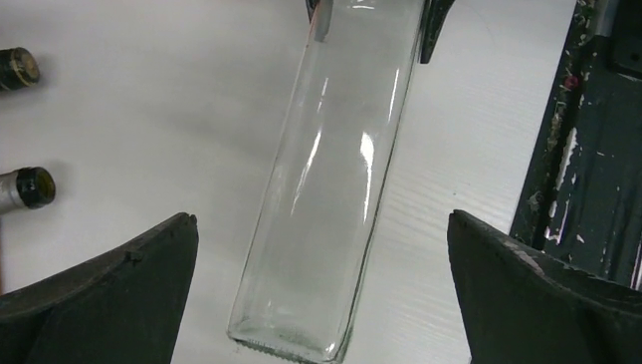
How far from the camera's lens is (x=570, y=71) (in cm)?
31.3

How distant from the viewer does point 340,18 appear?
7.84 inches

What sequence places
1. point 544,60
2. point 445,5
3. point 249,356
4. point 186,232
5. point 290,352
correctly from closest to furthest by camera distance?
point 186,232, point 290,352, point 445,5, point 249,356, point 544,60

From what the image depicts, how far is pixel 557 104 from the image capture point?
12.15 inches

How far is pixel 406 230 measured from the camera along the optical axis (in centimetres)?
29.7

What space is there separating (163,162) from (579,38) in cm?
32.7

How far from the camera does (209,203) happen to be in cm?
31.2

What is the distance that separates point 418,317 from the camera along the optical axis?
0.935ft

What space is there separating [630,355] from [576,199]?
10.43 inches

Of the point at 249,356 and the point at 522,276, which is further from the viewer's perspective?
the point at 249,356

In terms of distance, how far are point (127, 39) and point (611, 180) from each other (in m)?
0.378

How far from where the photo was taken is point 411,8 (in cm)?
20.0

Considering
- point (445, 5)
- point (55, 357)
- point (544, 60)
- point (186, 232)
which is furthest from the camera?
point (544, 60)

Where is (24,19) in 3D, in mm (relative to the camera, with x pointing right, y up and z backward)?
(-251, 137, -358)

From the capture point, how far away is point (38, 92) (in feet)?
1.123

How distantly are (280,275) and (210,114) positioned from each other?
183mm

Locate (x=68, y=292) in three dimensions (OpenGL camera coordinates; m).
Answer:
(-0.047, -0.021, -0.081)

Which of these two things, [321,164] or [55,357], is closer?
[55,357]

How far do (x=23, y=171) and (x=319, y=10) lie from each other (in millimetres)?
227

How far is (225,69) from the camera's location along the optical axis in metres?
0.333

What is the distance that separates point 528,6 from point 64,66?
1.218ft

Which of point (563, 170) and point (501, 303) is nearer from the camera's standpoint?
point (501, 303)

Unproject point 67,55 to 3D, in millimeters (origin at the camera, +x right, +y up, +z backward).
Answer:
(-207, 103, -347)
